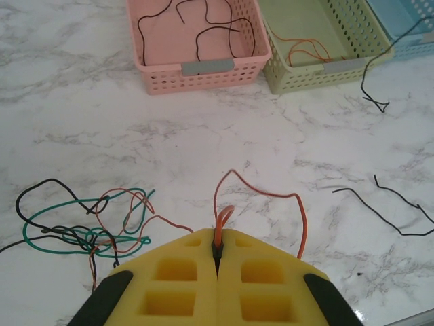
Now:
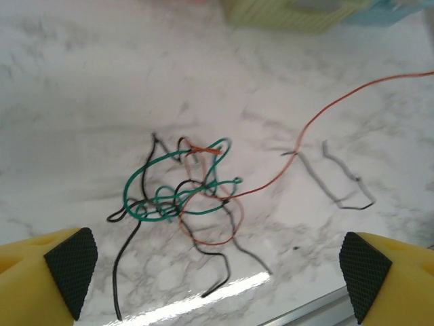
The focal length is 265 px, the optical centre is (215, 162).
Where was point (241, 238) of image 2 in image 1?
hidden
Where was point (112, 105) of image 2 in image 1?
[196, 171]
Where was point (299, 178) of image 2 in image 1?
[354, 210]
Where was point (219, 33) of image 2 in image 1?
[268, 102]
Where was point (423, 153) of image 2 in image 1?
out of view
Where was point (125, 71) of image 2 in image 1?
[203, 145]
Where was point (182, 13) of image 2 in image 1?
[238, 94]
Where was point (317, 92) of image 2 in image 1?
[362, 131]
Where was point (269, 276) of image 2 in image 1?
hidden
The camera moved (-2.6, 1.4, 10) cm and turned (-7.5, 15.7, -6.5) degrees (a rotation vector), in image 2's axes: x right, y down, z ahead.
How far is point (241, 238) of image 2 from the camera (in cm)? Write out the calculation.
Match in image 1: hidden, so can't triangulate
Estimated depth ≈ 32.5 cm
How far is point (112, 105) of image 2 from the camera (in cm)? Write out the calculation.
Match in image 1: (196, 171)
Lens distortion: small
With the camera's turn undone = (196, 171) rotated by (7.5, -15.7, 6.5) degrees = (120, 129)
Shift in y = 129 - 105 = 24 px
Pixels from centre = 129 - 162 = -33 px
Depth = (focal length × move down - pixels from centre × move ahead) / shift = (265 × 1.4 - (-33) × 10) / 24 = (371 - (-330)) / 24 = 701 / 24 = 29.2 cm
